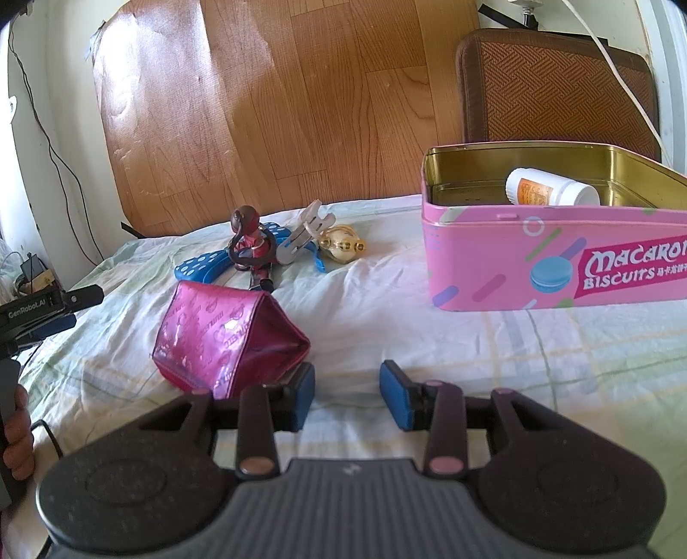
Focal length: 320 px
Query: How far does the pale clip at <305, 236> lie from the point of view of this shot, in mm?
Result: The depth is 317 mm.
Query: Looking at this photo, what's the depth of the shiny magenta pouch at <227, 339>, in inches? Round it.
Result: The depth is 6 in.
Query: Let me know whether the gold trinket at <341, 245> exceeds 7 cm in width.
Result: No.
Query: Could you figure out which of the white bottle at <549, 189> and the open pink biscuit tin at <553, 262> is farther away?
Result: I think the white bottle.
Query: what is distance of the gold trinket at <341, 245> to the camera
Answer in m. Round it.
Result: Estimated at 0.29 m.
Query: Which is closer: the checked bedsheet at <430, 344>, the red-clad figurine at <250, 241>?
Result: The checked bedsheet is nearer the lens.
